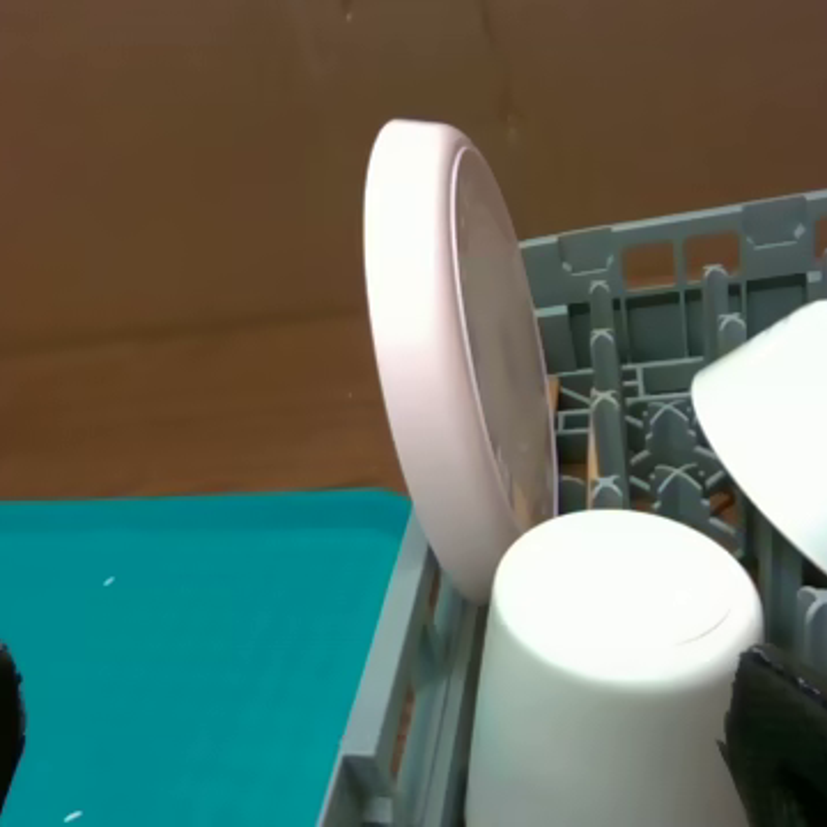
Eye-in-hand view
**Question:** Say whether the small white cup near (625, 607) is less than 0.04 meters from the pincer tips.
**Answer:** No

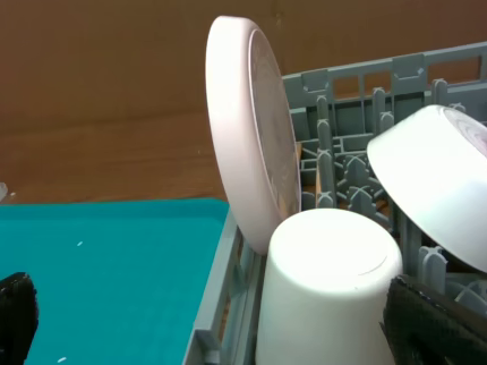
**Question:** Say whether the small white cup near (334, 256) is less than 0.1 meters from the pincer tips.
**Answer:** Yes

